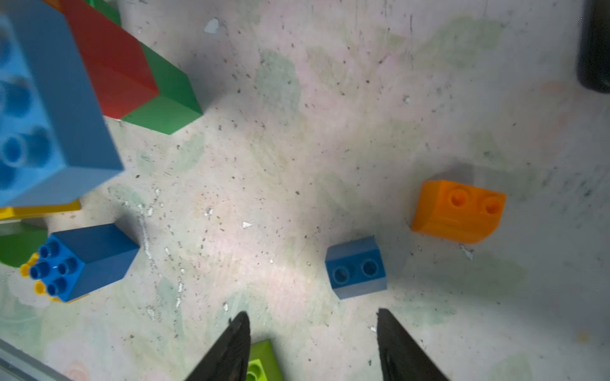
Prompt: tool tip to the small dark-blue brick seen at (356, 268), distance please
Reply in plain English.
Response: From the end effector fingertips to the small dark-blue brick seen at (356, 268) it is 3.9 centimetres.

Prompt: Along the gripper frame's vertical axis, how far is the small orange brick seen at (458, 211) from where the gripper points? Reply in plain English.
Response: For the arm to point straight at the small orange brick seen at (458, 211), its up/down shift in the gripper frame is 3.3 centimetres up.

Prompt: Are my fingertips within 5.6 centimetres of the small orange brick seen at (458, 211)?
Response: no

